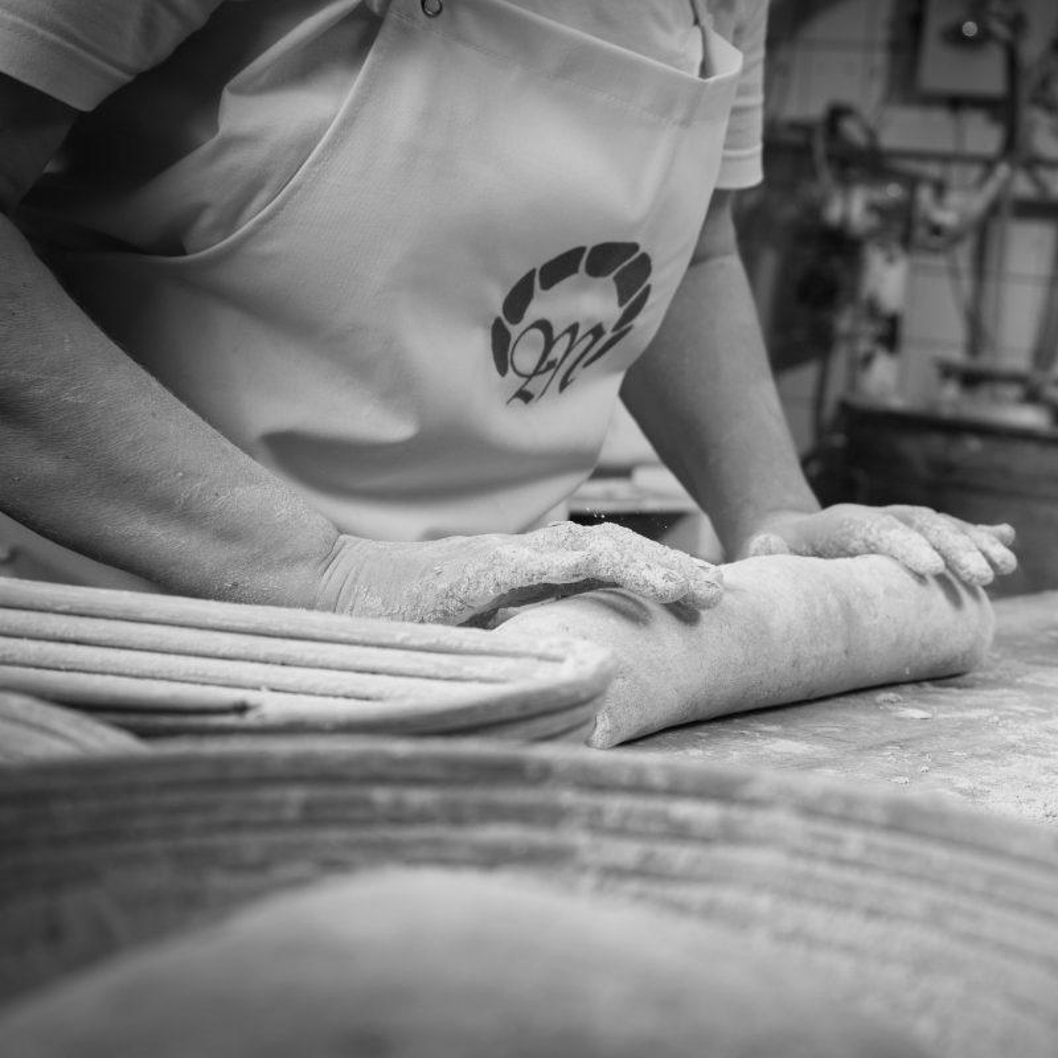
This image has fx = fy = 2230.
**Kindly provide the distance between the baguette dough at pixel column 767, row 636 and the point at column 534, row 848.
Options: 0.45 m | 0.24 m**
0.45 m

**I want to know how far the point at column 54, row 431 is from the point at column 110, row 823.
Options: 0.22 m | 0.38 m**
0.38 m

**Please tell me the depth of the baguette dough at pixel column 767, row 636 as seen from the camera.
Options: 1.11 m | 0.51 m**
1.11 m

